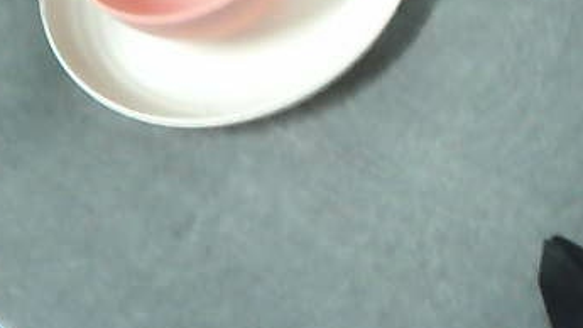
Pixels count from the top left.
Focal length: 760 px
Input: How far ahead of your fingertips is the plate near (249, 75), counting only the way the gripper faces? In inches, please. Roughly is fine.
Output: Approximately 9 inches
